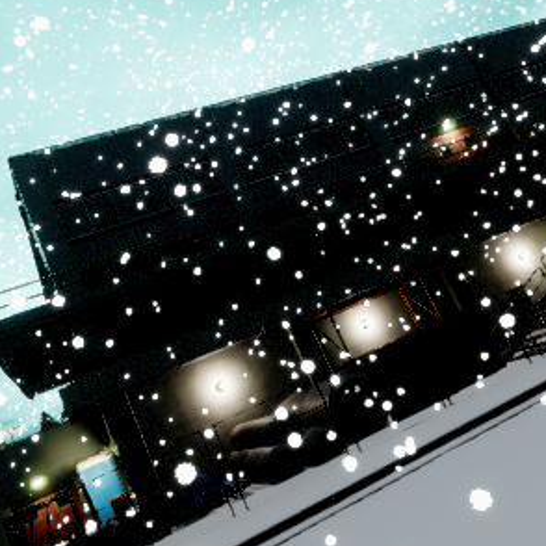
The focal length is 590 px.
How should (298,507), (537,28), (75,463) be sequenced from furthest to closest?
(537,28)
(75,463)
(298,507)

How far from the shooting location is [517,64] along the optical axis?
110 ft

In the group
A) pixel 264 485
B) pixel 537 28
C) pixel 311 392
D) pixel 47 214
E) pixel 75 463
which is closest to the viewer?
pixel 264 485

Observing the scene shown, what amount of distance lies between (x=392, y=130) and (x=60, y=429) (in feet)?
72.0

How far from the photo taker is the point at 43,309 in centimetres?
1909

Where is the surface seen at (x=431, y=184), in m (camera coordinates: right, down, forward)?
(6.97, -3.95, 27.08)

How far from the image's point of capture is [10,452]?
1082 inches

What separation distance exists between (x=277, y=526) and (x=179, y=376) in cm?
1226

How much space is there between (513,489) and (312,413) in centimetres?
1122

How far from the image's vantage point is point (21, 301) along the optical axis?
558cm

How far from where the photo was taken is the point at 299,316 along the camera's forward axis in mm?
23926

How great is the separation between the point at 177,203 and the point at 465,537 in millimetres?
19915

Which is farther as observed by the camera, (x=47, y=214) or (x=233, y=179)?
(x=233, y=179)

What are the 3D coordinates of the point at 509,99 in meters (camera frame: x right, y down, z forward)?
(12.30, -9.14, 32.12)

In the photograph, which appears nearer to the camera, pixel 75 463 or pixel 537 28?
pixel 75 463

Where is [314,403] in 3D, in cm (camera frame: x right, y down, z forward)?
(127, 425, 1945)

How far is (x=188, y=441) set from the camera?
22.3 meters

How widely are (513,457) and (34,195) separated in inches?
782

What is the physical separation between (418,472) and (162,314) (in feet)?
45.9

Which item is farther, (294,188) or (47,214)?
(294,188)

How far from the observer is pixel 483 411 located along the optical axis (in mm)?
13352

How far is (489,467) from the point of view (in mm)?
10082

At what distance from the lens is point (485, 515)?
797 centimetres
